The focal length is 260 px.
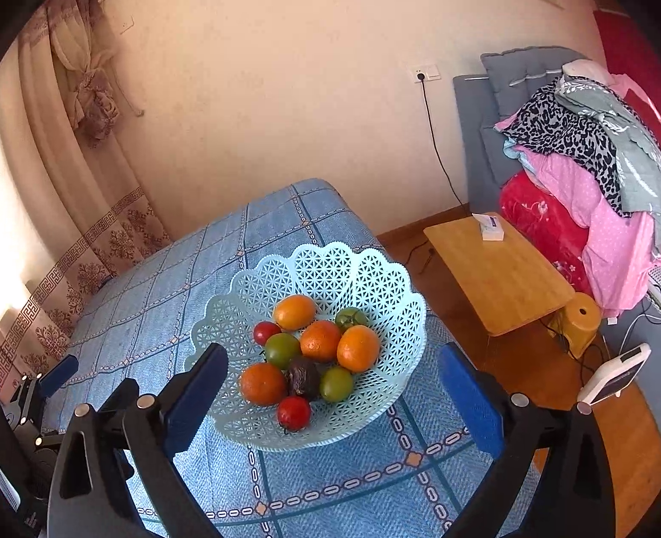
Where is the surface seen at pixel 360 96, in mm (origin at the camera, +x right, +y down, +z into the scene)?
(144, -822, 1055)

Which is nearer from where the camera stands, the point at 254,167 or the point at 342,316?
the point at 342,316

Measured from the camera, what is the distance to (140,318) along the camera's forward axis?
0.415 meters

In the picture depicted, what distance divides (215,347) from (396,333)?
162mm

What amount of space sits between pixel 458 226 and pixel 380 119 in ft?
2.116

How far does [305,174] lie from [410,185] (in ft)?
1.911

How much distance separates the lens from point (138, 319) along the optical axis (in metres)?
0.416

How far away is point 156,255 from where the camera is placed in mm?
634

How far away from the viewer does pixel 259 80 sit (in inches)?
36.56

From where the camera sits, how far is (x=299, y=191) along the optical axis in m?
0.569

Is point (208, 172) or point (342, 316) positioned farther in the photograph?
point (208, 172)

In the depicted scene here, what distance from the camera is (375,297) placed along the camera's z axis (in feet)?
0.850

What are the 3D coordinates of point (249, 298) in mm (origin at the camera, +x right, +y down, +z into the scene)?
(-92, 33, 287)

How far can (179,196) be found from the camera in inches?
44.95

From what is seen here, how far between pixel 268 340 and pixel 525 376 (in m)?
0.919

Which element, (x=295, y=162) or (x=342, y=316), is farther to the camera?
(x=295, y=162)

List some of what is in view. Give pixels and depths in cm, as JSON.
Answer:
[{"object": "light-blue lattice fruit basket", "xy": [316, 287], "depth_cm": 29.7}, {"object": "low wooden table", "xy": [499, 274], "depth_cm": 76.8}, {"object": "dark purple passion fruit", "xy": [303, 377], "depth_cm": 19.1}]

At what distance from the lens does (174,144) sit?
3.255 feet
